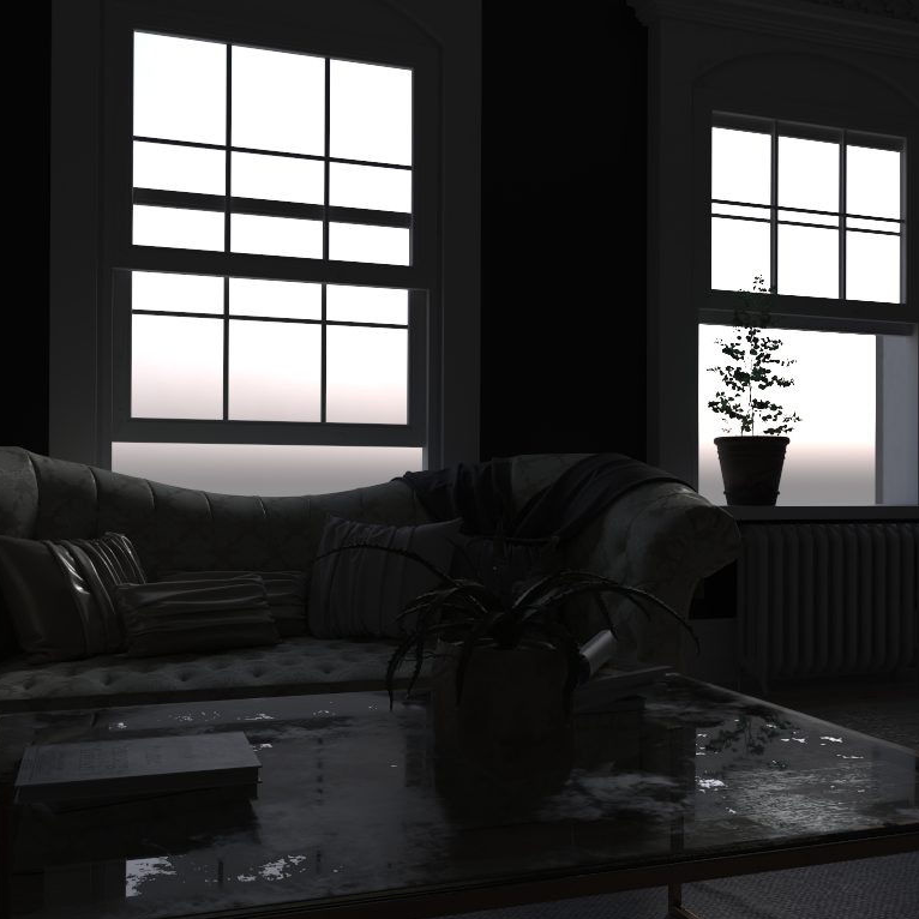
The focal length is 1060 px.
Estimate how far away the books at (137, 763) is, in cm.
148.4
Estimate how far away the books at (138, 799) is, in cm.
154.6
